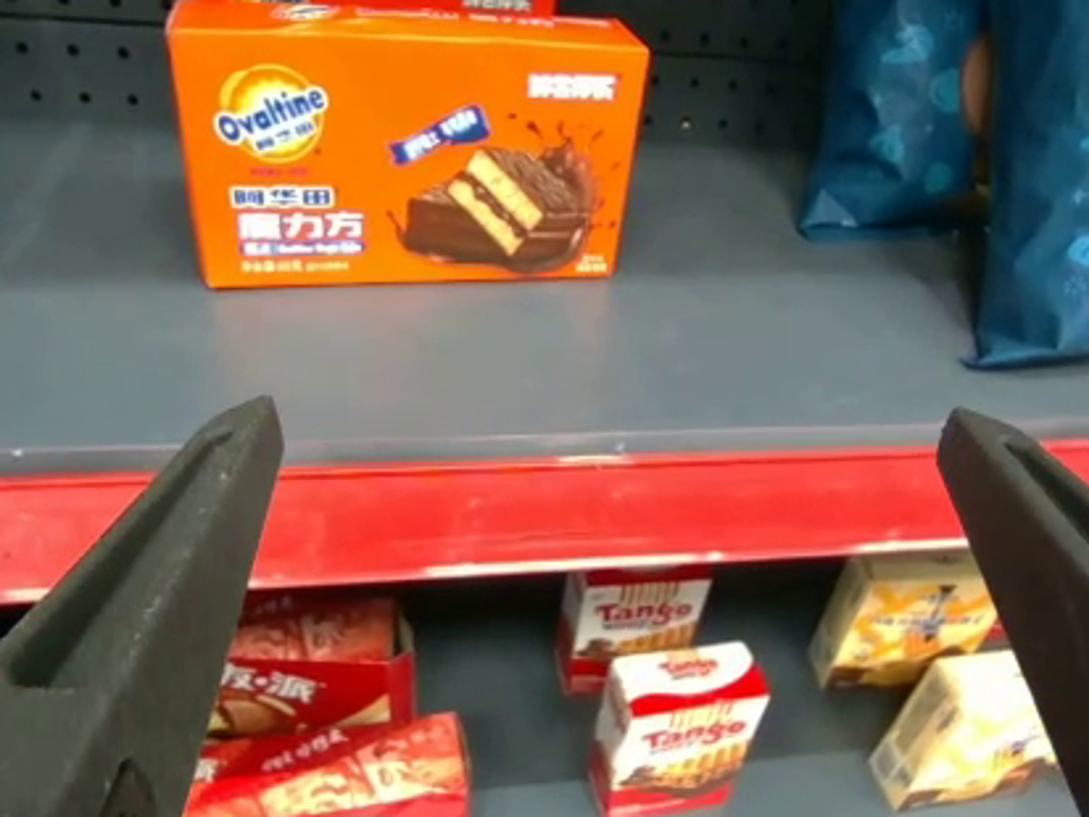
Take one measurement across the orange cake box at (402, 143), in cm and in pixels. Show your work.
Actual span ≈ 17.2 cm
Opposite edges: (183, 143), (634, 143)
Span in pixels = 634 − 183 = 451 px
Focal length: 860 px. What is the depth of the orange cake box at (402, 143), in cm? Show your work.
Depth = focal length × actual span / span in pixels = 860 × 17.2 / 451 = 32.8 cm
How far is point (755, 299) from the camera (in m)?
0.389
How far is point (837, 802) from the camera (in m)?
0.630
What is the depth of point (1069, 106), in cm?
33.7
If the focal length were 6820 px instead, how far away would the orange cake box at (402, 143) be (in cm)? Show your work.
Depth = focal length × actual span / span in pixels = 6820 × 17.2 / 451 = 260.1 cm
